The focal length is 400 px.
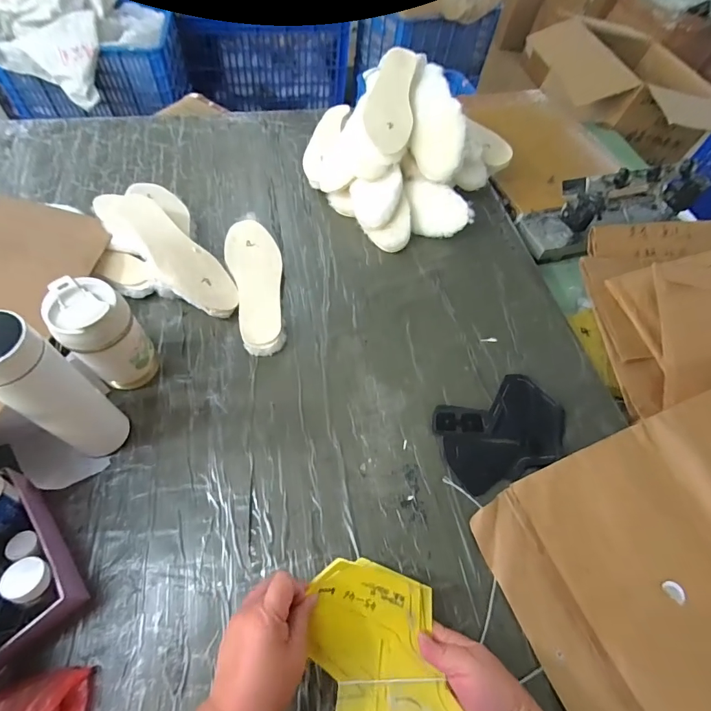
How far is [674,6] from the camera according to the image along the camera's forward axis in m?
1.804

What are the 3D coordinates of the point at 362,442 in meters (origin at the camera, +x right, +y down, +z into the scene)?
(0.010, 0.121, 0.551)

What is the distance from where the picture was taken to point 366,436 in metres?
0.557

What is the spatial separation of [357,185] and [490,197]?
0.279 metres

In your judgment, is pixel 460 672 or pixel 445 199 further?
pixel 445 199

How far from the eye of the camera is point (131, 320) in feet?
1.627

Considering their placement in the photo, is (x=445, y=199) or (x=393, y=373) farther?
(x=445, y=199)

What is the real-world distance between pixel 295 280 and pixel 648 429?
56.2 cm

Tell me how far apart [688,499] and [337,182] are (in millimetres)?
705

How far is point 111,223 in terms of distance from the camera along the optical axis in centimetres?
64.7

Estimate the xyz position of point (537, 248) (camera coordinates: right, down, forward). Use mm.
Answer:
(345, -204, 757)

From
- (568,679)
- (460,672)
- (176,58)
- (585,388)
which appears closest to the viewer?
(460,672)

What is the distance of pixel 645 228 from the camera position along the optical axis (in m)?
0.727

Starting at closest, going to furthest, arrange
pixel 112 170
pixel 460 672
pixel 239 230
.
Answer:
pixel 460 672 → pixel 239 230 → pixel 112 170

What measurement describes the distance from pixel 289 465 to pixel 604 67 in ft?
4.129

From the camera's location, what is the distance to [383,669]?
0.389 meters

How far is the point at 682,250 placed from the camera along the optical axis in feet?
2.433

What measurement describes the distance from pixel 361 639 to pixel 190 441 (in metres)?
0.317

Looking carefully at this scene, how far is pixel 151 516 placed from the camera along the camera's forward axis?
0.487 m

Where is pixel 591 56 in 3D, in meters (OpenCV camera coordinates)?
(0.637, -0.809, 1.075)

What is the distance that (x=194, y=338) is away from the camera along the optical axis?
2.016 ft

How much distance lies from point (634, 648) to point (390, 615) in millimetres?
267

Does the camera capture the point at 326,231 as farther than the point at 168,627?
Yes
